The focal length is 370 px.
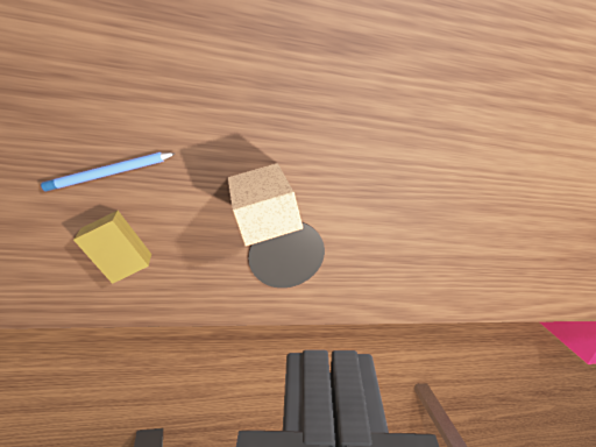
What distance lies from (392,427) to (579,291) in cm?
175.2

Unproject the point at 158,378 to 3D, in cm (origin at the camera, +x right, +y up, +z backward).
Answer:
(-58.6, -65.5, -157.0)

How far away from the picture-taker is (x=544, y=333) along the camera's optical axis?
200.8 centimetres

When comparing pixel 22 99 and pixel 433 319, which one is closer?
pixel 22 99

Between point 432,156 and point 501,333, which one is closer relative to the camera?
point 432,156

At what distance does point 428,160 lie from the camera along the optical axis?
0.485m

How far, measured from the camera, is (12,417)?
149.5cm

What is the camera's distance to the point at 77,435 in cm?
161.3

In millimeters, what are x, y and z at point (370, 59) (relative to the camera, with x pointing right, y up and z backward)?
(81, 182, -414)

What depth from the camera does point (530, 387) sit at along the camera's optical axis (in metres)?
2.210

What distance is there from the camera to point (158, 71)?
1.228 feet

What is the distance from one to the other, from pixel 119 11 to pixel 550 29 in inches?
18.75

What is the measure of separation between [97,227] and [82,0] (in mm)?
218

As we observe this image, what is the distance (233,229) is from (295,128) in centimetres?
14.6

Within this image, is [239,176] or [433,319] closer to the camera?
[239,176]

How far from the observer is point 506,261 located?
0.598m

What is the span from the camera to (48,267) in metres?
0.439
